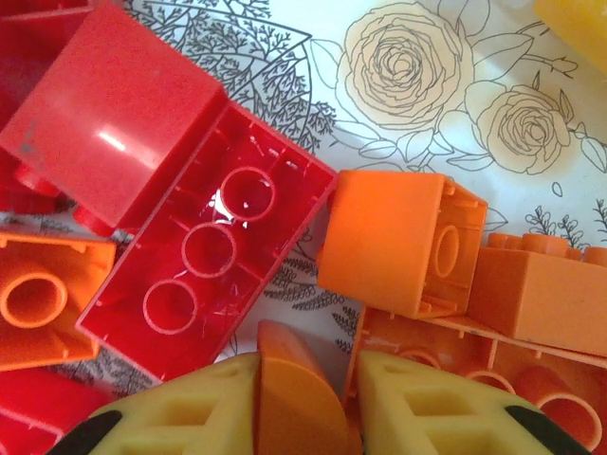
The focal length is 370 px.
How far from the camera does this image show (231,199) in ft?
0.294

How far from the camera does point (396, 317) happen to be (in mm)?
99

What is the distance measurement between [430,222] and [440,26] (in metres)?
0.069

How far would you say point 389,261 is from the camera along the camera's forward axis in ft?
0.275

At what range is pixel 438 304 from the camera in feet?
0.297

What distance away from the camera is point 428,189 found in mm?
79

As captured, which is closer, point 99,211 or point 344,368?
point 99,211

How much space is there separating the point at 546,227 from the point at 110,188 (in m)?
0.119

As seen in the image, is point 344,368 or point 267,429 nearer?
point 267,429

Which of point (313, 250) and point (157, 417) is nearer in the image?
point (157, 417)

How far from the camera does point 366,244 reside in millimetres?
88

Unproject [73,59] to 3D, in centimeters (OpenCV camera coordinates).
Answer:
(-4.9, -3.5, 7.7)

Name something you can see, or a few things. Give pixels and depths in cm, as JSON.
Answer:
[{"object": "rounded orange lego", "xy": [294, 398], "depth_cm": 7.6}]

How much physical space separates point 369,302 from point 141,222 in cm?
5.5

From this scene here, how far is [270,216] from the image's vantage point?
0.294ft

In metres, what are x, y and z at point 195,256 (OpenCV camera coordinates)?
(-0.026, 0.007, 0.087)

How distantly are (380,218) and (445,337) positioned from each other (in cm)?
4.0

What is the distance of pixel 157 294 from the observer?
3.41 inches
